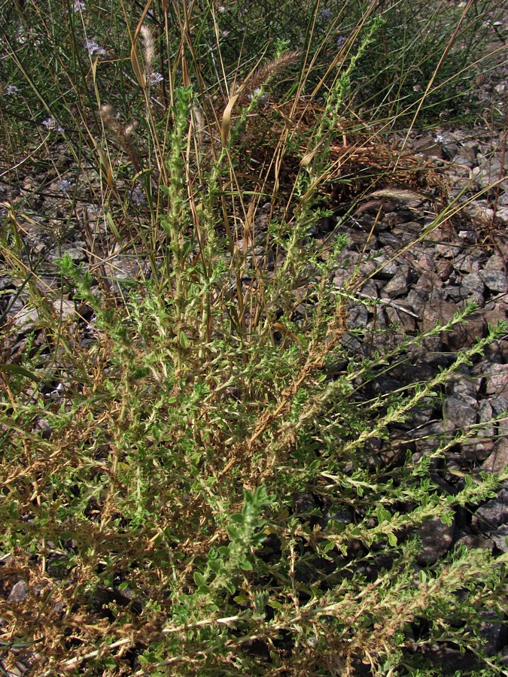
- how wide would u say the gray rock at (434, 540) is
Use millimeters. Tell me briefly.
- Maybe 43 mm.
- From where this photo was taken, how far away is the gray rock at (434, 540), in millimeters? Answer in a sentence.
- The camera is 834 mm from the gray rock at (434, 540).
